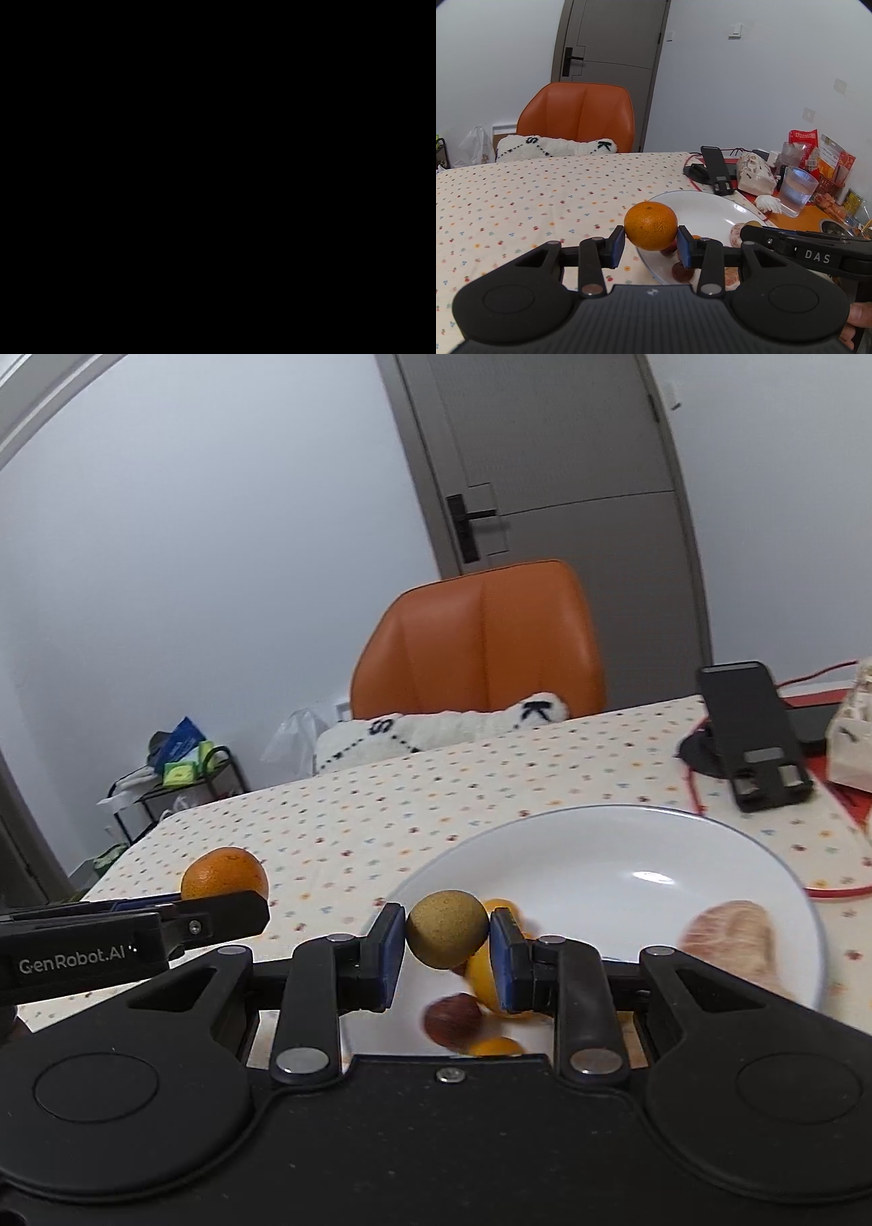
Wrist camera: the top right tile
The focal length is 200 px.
(1) Which has more distance from the camera: the whole orange near <650, 229> or the floral tablecloth near <518, 196>?
1: the whole orange 2: the floral tablecloth
Solution: 2
(2) Give me the depth of the white plate near <709, 207>.
1: 6 inches 2: 13 inches
Solution: 2
(3) Find the distance between pixel <640, 89> and the camera.
1: 38 inches 2: 65 inches
Solution: 2
(4) Pixel <529, 147> vs pixel <689, 86>: is the first one farther from the camera?
1: No 2: Yes
Solution: 1
(5) does pixel <569, 160> exceed 30 inches in distance from the camera
1: No 2: Yes
Solution: 1
(6) Checking: how far is pixel <671, 263> from my camera right now?
1: 9 inches 2: 92 inches 3: 20 inches 4: 42 inches
Solution: 1
